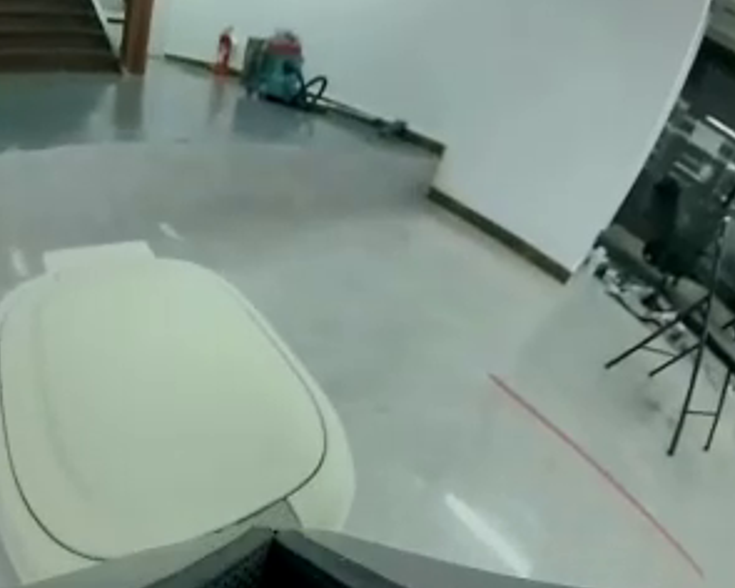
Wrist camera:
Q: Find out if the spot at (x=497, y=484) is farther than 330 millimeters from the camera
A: yep
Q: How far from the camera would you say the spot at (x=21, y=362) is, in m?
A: 0.160 meters
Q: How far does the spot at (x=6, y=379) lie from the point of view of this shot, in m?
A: 0.147 meters
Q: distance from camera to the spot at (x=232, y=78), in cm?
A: 306.5 centimeters
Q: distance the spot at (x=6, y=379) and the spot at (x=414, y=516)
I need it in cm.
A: 66.0 centimeters
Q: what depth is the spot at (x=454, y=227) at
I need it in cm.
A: 223.8 centimeters
